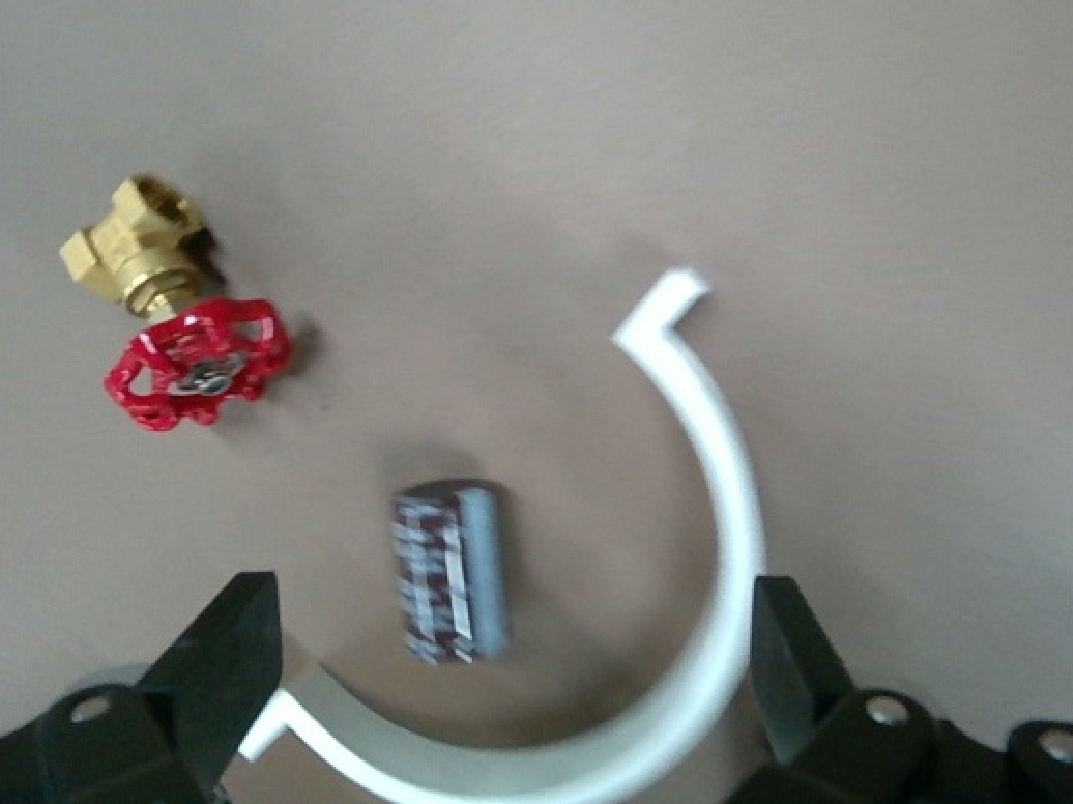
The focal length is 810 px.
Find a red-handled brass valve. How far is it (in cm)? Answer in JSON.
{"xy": [179, 340], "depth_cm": 21.8}
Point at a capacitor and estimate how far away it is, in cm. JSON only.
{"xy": [450, 568], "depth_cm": 22.9}
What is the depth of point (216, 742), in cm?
12.4
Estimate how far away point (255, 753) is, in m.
0.243
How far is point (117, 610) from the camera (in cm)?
27.6
